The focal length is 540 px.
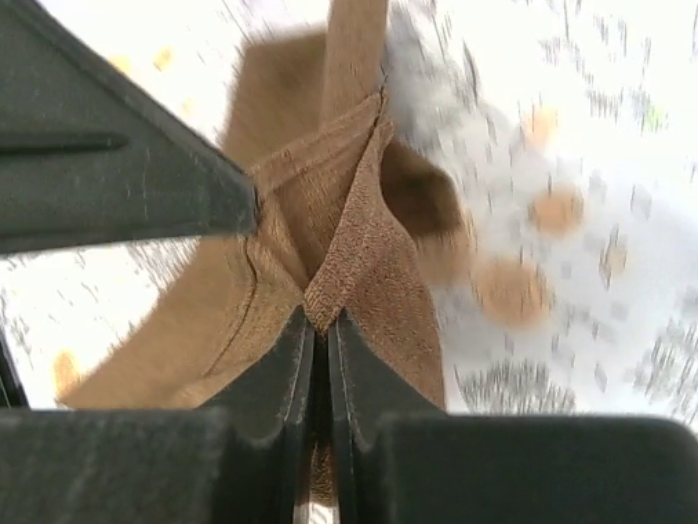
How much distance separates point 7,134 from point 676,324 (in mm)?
223

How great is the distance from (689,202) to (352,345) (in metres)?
0.16

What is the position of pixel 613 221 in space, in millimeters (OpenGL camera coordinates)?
(105, 16, -219)

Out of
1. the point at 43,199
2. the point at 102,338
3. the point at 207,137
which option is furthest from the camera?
the point at 102,338

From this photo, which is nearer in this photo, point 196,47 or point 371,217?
point 371,217

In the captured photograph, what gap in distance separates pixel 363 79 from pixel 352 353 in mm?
122

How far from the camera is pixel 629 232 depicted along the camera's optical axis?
0.707 ft

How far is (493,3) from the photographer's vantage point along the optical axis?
0.25 meters

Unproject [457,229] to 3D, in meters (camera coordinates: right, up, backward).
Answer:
(0.049, 0.015, -0.249)

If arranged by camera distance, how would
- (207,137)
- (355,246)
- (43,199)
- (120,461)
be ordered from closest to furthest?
(120,461)
(43,199)
(355,246)
(207,137)

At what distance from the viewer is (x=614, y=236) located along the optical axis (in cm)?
21.8

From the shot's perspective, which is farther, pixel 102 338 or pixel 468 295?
pixel 102 338

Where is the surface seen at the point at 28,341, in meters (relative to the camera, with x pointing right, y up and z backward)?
(-0.257, -0.064, -0.424)

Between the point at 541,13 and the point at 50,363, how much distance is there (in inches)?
15.85

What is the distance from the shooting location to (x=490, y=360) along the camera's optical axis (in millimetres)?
240

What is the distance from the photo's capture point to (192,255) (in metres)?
0.33

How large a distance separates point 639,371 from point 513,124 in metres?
0.11

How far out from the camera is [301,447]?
6.6 cm

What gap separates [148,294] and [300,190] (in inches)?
9.57

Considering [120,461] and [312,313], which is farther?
[312,313]

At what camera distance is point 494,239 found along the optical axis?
0.24 m

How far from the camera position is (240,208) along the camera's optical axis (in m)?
0.13

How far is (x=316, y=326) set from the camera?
12.6 cm
